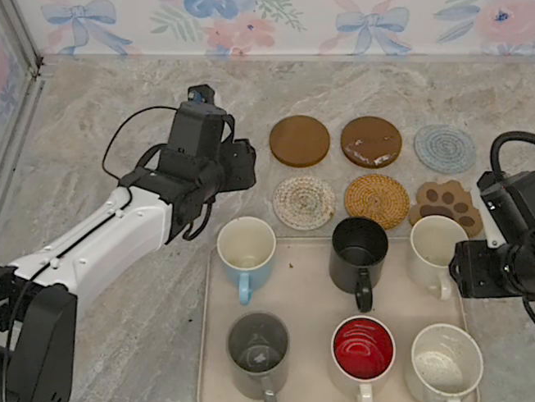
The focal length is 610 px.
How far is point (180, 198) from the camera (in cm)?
64.4
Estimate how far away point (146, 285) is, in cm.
93.3
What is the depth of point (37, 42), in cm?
123.0
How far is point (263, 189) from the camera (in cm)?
104.2
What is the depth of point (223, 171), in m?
0.79
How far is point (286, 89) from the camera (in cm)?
118.7
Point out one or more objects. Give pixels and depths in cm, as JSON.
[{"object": "glossy brown wooden coaster", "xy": [371, 143], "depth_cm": 109.6}, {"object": "matte brown wooden coaster", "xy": [299, 141], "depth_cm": 110.4}, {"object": "white and blue mug", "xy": [247, 245], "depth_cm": 87.9}, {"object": "woven rattan round coaster", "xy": [381, 198], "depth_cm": 102.7}, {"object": "clear patterned glass coaster", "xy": [305, 202], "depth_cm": 101.3}, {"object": "grey mug", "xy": [256, 346], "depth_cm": 85.3}]
